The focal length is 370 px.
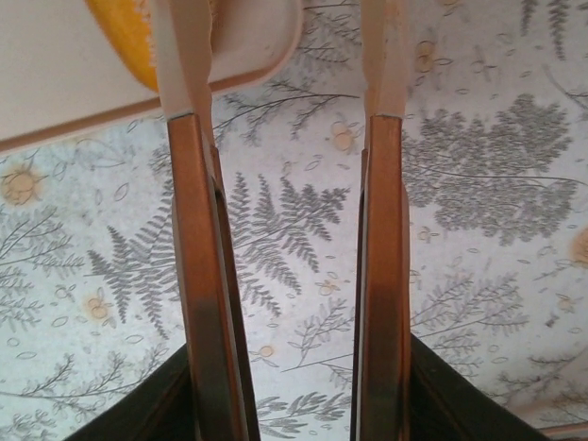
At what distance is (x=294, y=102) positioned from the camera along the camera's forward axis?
0.20m

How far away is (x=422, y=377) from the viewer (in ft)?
0.25

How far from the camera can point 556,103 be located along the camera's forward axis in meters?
0.21

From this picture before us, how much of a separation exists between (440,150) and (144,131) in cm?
16.8

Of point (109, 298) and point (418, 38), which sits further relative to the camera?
point (109, 298)

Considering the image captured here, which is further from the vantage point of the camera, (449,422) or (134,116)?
(134,116)

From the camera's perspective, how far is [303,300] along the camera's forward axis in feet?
0.76

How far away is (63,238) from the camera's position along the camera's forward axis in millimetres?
210

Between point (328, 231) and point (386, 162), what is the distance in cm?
14.7

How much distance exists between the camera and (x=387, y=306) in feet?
0.24

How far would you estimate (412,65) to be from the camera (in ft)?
0.66

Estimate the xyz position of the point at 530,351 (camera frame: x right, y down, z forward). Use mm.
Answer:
(165, 91, 253)

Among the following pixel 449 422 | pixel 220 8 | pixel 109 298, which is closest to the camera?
pixel 449 422

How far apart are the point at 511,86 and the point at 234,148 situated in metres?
0.16

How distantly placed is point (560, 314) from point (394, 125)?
250 millimetres

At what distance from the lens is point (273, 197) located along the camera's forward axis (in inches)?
8.41

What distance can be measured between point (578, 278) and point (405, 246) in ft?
0.78

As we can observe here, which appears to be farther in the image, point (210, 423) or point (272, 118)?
point (272, 118)

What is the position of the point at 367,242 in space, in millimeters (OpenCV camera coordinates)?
(15, 4, 75)

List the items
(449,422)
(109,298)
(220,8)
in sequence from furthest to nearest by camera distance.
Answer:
1. (109,298)
2. (220,8)
3. (449,422)

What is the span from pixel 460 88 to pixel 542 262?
0.13 m

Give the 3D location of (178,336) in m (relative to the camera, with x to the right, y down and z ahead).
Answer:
(-0.072, 0.073, 0.229)

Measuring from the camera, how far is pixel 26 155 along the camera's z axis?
0.648ft
